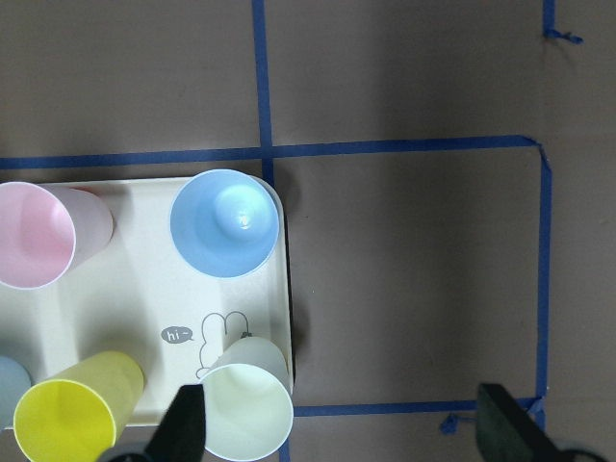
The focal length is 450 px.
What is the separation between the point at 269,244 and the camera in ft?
1.132

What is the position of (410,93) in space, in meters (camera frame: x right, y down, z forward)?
(0.076, -0.105, 0.338)

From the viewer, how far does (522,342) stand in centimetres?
36.4

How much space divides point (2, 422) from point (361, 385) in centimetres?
28.3

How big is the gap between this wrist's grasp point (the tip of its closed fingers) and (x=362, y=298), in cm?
20.2

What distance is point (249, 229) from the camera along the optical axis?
0.356 metres

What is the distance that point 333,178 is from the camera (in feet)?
1.138

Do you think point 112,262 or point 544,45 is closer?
point 544,45

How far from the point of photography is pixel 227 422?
13.79 inches

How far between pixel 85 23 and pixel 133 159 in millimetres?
106

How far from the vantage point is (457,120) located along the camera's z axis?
34.0 centimetres

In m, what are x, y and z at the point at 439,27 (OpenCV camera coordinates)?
(0.096, -0.153, 0.333)

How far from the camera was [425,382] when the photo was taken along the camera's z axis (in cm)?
37.1

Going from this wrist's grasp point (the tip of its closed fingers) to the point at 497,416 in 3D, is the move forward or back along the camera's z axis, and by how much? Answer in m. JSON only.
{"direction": "back", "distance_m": 0.031}

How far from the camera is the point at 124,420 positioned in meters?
0.341

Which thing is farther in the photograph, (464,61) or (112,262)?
(112,262)

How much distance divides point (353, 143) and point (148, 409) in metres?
0.284

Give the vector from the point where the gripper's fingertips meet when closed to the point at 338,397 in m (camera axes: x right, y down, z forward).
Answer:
(0.011, 0.081, 0.214)

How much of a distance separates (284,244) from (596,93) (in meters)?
0.264

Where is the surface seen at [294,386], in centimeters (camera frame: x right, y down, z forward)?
(-1.4, 13.0, 37.7)

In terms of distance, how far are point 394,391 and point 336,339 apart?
66mm

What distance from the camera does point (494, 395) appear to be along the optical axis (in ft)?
0.451

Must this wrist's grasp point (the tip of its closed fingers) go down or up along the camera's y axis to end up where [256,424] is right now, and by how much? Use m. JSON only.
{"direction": "down", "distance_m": 0.092}

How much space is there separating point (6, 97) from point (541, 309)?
451 mm
